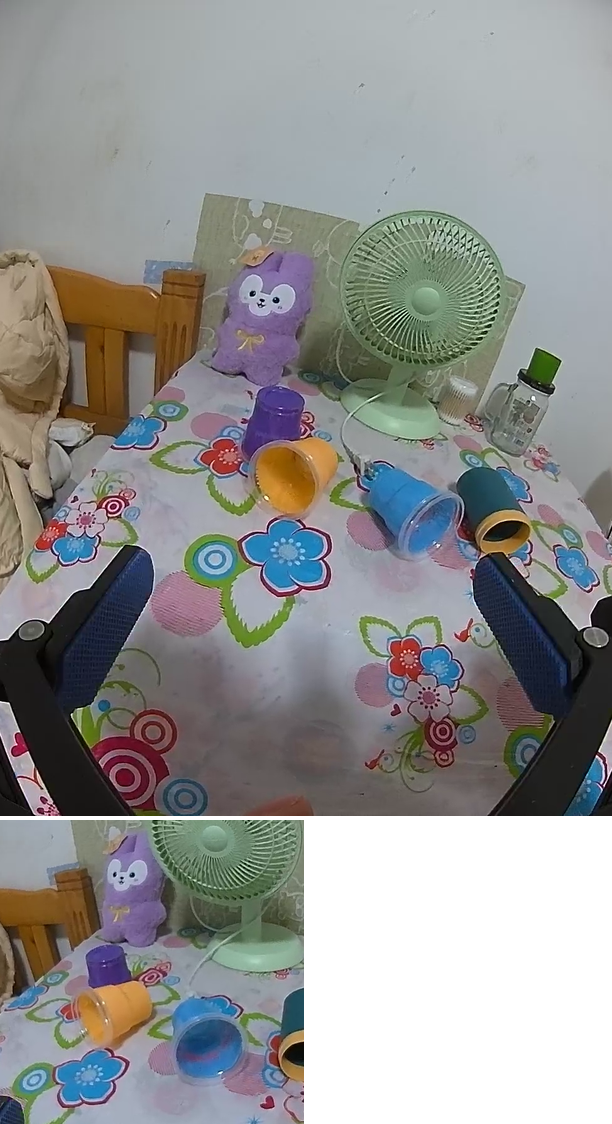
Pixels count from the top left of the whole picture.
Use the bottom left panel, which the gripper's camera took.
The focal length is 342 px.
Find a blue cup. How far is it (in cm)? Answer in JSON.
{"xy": [207, 1042], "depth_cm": 38.2}
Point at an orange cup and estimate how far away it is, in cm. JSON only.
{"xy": [114, 1011], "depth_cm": 38.4}
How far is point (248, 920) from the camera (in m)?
0.55
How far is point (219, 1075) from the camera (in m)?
0.35
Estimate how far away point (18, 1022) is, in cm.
47.8
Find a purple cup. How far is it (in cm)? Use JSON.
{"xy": [106, 966], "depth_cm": 45.1}
